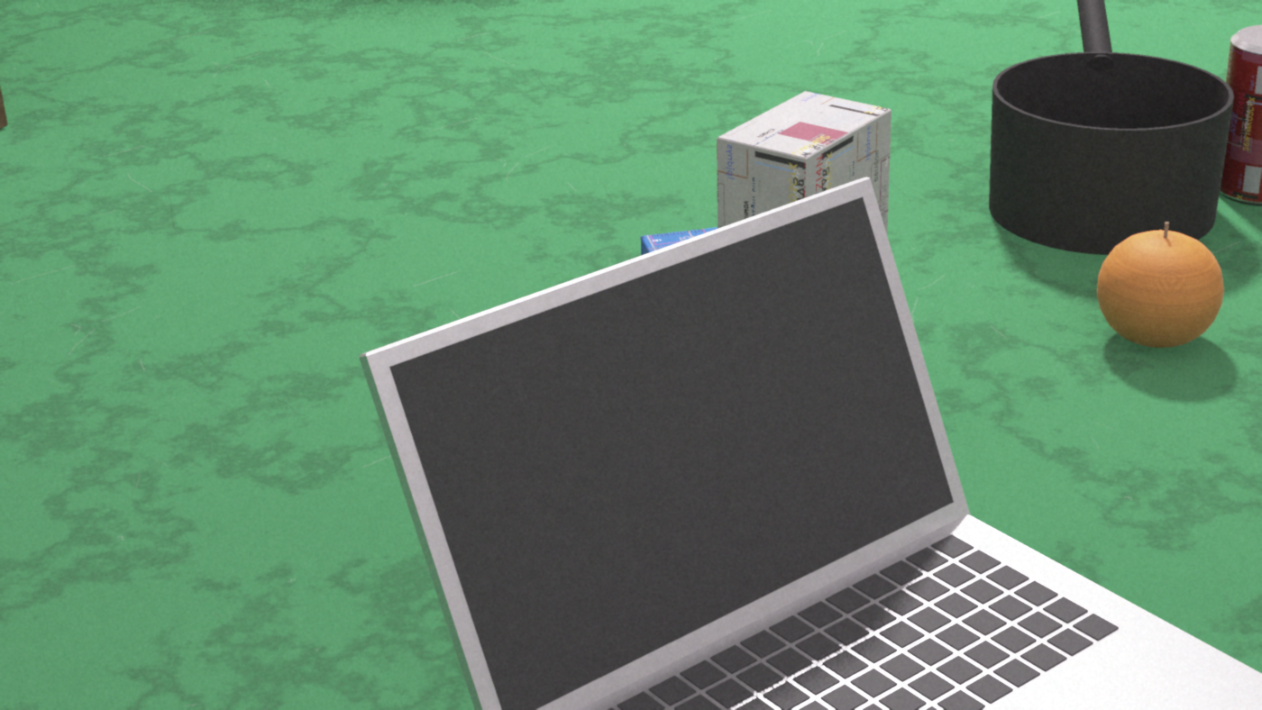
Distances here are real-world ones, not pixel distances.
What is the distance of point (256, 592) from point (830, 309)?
1.104 ft

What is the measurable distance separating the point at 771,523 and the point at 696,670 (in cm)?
9.0

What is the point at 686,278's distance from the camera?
939 millimetres

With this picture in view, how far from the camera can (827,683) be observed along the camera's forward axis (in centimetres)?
89.7

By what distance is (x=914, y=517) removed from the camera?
3.301 ft

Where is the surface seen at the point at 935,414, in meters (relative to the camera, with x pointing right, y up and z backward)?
(0.163, -0.032, -1.021)

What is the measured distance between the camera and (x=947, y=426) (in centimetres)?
113.7

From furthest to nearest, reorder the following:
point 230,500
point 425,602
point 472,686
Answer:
1. point 230,500
2. point 425,602
3. point 472,686

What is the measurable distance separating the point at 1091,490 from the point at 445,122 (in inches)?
29.75

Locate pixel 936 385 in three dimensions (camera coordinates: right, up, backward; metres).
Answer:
(0.190, -0.019, -1.184)

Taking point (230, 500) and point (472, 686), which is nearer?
point (472, 686)

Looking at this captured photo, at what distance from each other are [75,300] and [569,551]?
1.926ft

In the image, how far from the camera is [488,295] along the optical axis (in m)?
1.321

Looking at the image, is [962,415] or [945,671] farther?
[962,415]

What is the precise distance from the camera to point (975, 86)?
1674 mm

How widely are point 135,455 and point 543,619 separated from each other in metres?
0.368

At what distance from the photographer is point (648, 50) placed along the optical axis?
5.870ft

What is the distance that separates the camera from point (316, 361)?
1.238 metres

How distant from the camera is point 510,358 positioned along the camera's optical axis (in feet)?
2.891

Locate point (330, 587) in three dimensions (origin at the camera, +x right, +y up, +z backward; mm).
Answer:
(-159, -123, -1005)

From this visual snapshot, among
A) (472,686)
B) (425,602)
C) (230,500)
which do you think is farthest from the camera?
(230,500)

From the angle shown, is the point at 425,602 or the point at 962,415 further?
the point at 962,415

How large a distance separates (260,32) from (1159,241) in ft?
3.306
